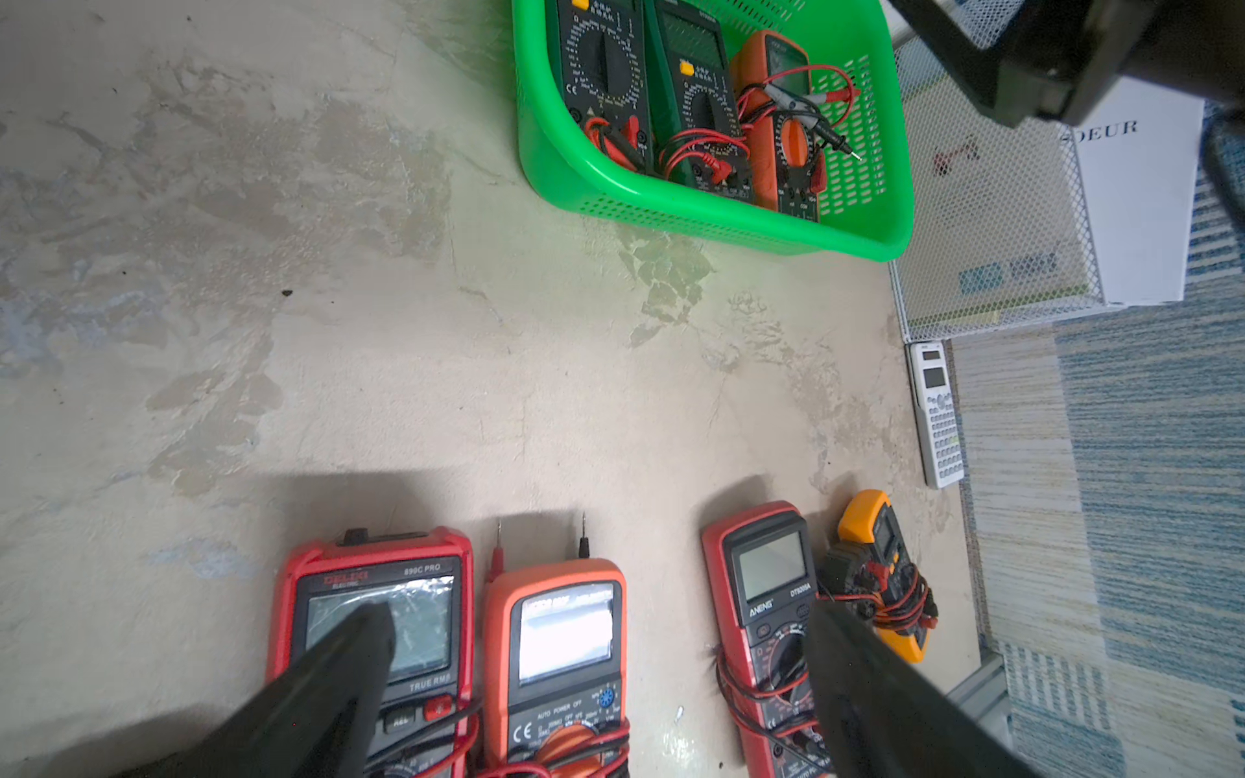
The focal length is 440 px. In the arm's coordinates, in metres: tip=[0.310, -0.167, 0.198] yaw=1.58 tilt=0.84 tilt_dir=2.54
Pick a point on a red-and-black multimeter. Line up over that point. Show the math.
Red-and-black multimeter: pixel (412, 571)
Going straight down, the gripper lands at: (450, 539)
Offset right in the image ~ -0.016 m
Offset up in the image ~ -0.012 m
Image right, in the arm's axes = (cos(yaw), sin(yaw)) = (cos(1.58), sin(1.58)) = (-0.009, 1.000)
Image up, in the arm's axes = (-sin(yaw), cos(yaw)) = (-1.000, -0.009)
Move = offset right * image right + offset up * image up = -0.016 * (-0.009, 1.000) + (-0.012) * (-1.000, -0.009) = (0.012, -0.016) m
Goal = tip + move = (0.310, -0.167) + (0.012, -0.016) = (0.322, -0.183) m
Distance to move = sqrt(0.012**2 + (-0.016)**2) = 0.02000 m
Lined up before the move (within 0.02 m)? 0.02000 >= 0.02, so no
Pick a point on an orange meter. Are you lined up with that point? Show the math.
Orange meter: pixel (555, 609)
Going straight down, the gripper lands at: (450, 539)
Offset right in the image ~ 0.057 m
Offset up in the image ~ -0.038 m
Image right, in the arm's axes = (cos(yaw), sin(yaw)) = (cos(1.58), sin(1.58)) = (-0.009, 1.000)
Image up, in the arm's axes = (-sin(yaw), cos(yaw)) = (-1.000, -0.009)
Move = offset right * image right + offset up * image up = 0.057 * (-0.009, 1.000) + (-0.038) * (-1.000, -0.009) = (0.037, 0.057) m
Goal = tip + move = (0.310, -0.167) + (0.037, 0.057) = (0.347, -0.110) m
Distance to move = sqrt(0.037**2 + 0.057**2) = 0.068 m
Lined up (within 0.02 m)? 0.068 >= 0.02, so no
